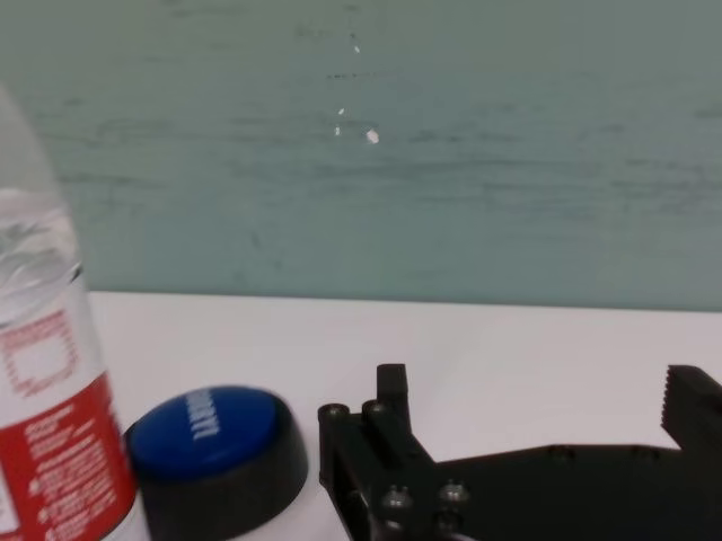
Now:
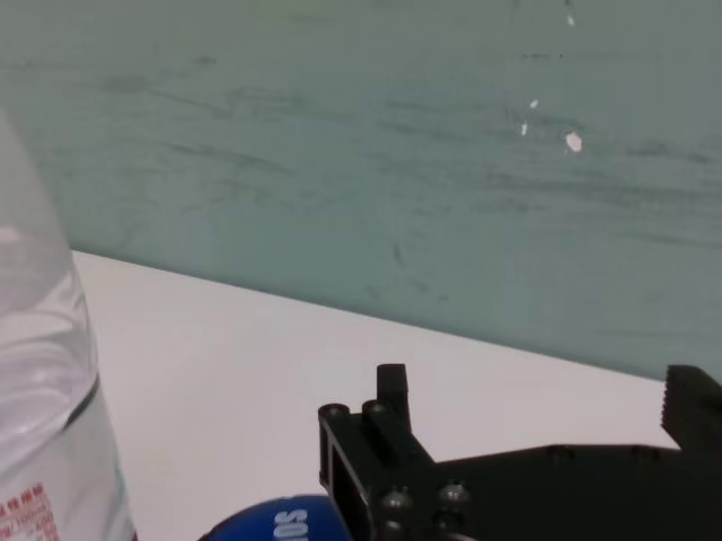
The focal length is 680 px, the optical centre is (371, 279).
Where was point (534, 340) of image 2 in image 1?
[368, 292]
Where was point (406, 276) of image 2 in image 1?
[265, 258]
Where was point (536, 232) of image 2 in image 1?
[357, 207]
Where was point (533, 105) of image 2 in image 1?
[340, 112]
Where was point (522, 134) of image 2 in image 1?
[337, 134]
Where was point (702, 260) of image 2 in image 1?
[469, 211]
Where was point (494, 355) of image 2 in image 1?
[340, 306]
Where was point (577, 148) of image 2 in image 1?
[375, 140]
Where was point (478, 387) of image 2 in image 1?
[329, 327]
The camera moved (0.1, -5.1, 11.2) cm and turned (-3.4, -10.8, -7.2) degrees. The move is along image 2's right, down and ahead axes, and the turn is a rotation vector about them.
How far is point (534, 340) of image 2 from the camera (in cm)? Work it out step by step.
In image 1: (368, 292)
Lens distortion: small
Corrected for the turn = (368, 292) rotated by (3.4, 10.8, 7.2) degrees = (498, 259)
Parallax in y = 259 - 340 = -81 px
Pixels from centre = 259 - 279 = -20 px
Depth = (focal length · move down - pixels from centre · move ahead) / parallax = (680 · (-5.1) - (-20) · 11.2) / (-81) = (-3468 - (-224)) / (-81) = -3244 / (-81) = 40.0 cm
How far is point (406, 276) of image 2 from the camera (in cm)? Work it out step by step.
In image 1: (265, 258)
Lens distortion: small
Corrected for the turn = (265, 258) rotated by (3.4, 10.8, 7.2) degrees = (400, 213)
Parallax in y = 213 - 276 = -63 px
Pixels from centre = 213 - 279 = -66 px
Depth = (focal length · move down - pixels from centre · move ahead) / parallax = (680 · (-5.1) - (-66) · 11.2) / (-63) = (-3468 - (-739.2)) / (-63) = -2728.8 / (-63) = 43.3 cm
